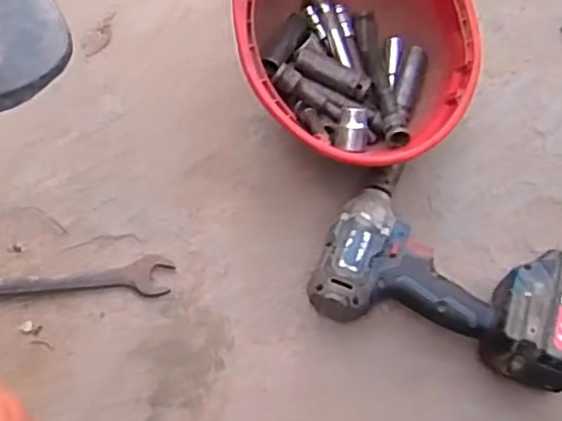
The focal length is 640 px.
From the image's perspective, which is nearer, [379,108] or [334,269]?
[334,269]

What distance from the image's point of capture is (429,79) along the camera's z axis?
0.670 m

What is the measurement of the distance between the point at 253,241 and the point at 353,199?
0.110 metres

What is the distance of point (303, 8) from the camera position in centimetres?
68.8

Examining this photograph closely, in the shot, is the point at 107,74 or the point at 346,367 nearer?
the point at 346,367

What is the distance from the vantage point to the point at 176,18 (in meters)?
0.752

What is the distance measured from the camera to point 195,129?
69.6 centimetres

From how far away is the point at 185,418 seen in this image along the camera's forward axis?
569 mm

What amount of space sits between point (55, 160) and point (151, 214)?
121 millimetres

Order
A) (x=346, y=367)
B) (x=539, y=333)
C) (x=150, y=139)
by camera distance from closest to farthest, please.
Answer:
(x=539, y=333) → (x=346, y=367) → (x=150, y=139)

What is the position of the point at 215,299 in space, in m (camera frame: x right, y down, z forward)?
(-0.064, 0.086, 0.615)

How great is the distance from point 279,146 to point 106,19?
25.5 cm

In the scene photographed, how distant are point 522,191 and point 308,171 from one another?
22.3 centimetres

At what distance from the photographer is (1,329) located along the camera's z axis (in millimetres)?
581

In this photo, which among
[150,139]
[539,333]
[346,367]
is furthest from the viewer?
[150,139]

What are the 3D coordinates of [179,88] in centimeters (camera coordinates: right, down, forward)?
(-11.4, -13.7, 71.4)

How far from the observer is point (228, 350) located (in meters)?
0.598

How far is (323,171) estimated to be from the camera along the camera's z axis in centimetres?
67.1

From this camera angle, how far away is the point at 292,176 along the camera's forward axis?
676mm

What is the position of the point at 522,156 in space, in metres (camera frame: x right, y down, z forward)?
(0.258, -0.058, 0.698)

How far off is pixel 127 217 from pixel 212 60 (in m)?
0.218

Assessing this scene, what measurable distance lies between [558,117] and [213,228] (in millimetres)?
391
